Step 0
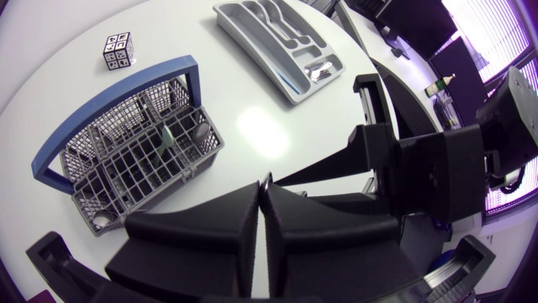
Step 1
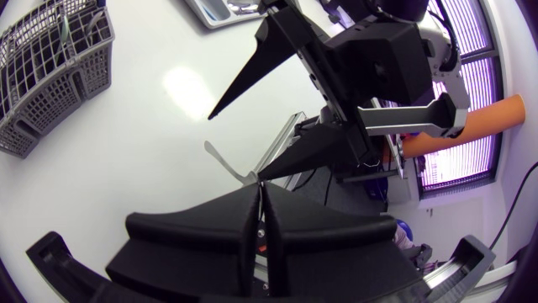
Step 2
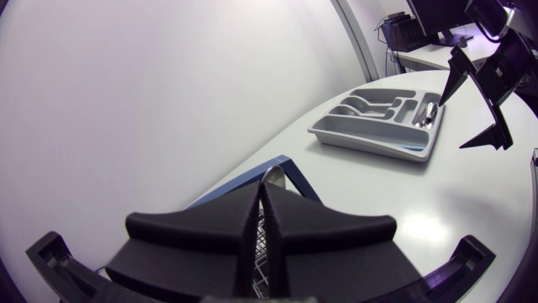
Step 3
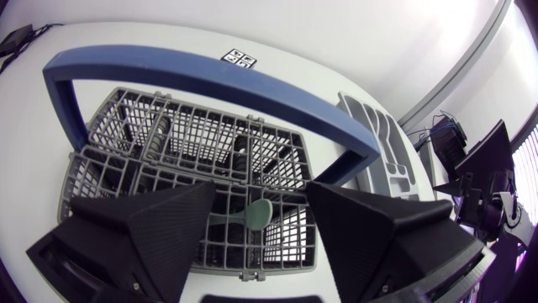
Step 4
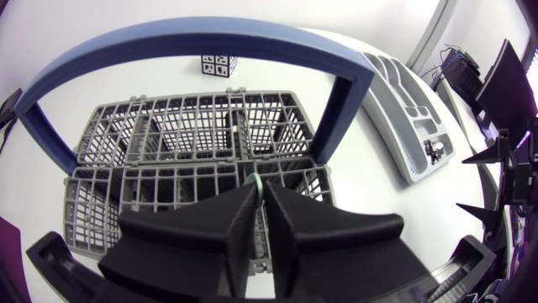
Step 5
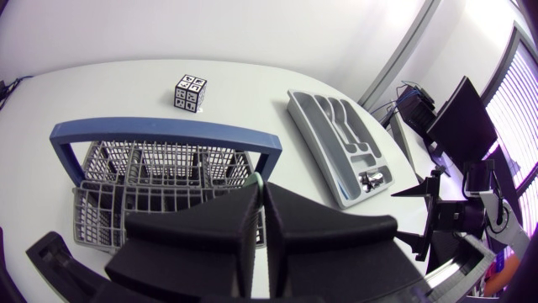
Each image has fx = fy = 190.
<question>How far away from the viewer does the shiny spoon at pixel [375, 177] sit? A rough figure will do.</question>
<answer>around 50 cm</answer>
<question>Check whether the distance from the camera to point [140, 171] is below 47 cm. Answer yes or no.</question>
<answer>yes</answer>
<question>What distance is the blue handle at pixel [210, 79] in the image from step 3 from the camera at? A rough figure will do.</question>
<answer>around 6 cm</answer>
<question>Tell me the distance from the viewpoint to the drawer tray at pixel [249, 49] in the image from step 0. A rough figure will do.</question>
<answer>around 44 cm</answer>
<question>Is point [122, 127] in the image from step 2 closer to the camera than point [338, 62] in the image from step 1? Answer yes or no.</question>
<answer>no</answer>
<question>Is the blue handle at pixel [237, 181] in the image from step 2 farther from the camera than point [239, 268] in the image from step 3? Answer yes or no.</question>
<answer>yes</answer>
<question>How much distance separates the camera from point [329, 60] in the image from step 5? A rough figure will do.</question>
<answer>around 85 cm</answer>
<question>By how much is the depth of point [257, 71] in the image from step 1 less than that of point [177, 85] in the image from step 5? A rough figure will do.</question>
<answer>26 cm</answer>
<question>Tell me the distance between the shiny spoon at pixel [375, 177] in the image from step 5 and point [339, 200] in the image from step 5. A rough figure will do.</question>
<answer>around 22 cm</answer>
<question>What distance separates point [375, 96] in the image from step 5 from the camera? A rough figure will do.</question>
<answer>around 78 cm</answer>
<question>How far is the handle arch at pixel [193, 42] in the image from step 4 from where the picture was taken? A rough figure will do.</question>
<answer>around 5 cm</answer>
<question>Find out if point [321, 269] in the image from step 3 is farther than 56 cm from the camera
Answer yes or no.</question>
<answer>no</answer>
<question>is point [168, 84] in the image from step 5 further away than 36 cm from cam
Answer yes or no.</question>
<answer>yes</answer>
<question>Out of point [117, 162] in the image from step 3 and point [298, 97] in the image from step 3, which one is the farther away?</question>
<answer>point [117, 162] in the image from step 3</answer>
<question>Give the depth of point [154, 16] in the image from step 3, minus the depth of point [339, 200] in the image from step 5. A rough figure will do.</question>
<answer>7 cm</answer>
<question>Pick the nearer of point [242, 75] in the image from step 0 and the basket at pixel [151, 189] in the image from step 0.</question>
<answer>the basket at pixel [151, 189] in the image from step 0</answer>
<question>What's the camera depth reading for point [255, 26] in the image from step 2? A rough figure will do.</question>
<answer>around 72 cm</answer>
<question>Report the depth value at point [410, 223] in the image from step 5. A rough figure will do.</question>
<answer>around 43 cm</answer>
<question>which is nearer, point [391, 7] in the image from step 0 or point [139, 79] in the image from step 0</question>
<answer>point [139, 79] in the image from step 0</answer>
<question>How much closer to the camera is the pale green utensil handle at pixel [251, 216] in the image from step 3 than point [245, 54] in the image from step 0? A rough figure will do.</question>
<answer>33 cm</answer>
